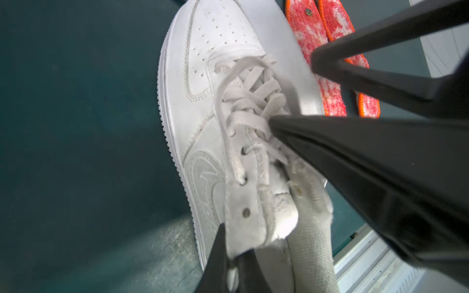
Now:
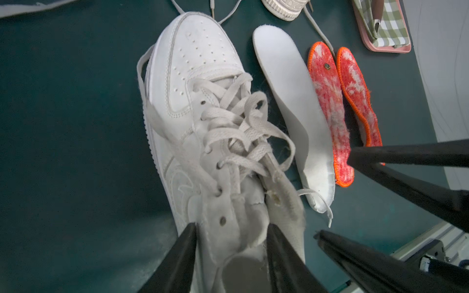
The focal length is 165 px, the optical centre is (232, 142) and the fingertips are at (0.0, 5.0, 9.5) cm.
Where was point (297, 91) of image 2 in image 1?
[279, 44]
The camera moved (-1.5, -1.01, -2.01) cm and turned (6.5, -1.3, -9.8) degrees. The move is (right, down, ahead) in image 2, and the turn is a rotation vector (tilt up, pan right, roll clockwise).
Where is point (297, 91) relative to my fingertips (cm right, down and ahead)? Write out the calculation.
Same point in image 1: (279, 44)
Lens distortion: small, but non-square pixels can throw off triangulation
Depth: about 22.2 cm
Right of the camera: about 8.8 cm
Down from the camera: about -6.4 cm
Offset = (right, down, depth) - fingertips = (8.8, -6.4, 22.2) - (0.0, 5.0, 9.5) = (8.8, -11.4, 12.7) cm
If I closed now, would that point be between the fingertips? no
